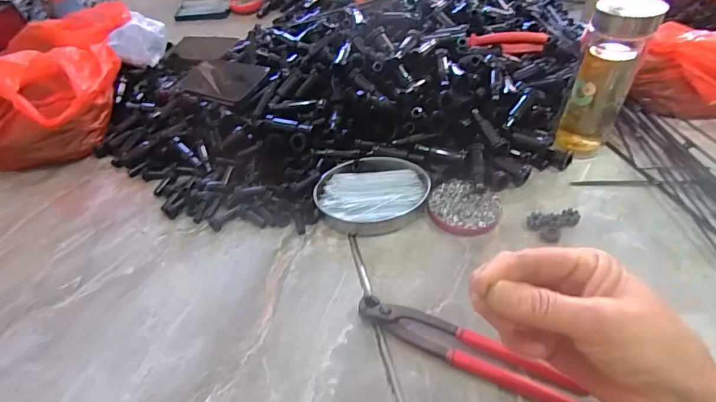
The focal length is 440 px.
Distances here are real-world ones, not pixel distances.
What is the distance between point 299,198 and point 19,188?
1.363ft

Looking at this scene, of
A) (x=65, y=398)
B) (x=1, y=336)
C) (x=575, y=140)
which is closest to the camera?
(x=65, y=398)

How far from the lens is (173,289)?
0.45 meters

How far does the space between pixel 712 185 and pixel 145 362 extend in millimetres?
641

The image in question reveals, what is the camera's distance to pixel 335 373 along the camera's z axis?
1.263 ft

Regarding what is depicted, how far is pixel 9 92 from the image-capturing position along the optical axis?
1.696 feet

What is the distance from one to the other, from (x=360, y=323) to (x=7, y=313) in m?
0.38

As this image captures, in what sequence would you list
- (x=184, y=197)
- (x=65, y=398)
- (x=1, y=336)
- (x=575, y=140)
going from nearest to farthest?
1. (x=65, y=398)
2. (x=1, y=336)
3. (x=184, y=197)
4. (x=575, y=140)

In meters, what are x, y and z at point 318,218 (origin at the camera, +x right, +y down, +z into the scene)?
(-0.050, 0.022, 0.524)

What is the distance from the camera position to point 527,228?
50.8 cm

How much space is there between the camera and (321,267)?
47.4 centimetres

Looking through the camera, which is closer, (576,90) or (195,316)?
(195,316)

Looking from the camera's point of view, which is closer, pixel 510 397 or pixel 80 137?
pixel 510 397

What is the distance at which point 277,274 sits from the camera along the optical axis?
46.6cm

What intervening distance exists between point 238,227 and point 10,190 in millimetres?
359

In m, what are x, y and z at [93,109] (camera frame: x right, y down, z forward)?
(-0.398, -0.137, 0.632)

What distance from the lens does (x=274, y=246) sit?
49.9cm

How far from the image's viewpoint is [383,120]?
60.2 centimetres

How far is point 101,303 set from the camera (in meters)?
0.44

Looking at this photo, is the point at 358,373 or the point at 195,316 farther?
the point at 195,316

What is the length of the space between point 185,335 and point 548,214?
1.352 ft

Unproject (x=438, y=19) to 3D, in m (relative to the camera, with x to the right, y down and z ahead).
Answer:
(0.118, -0.276, 0.707)

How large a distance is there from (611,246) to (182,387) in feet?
1.51
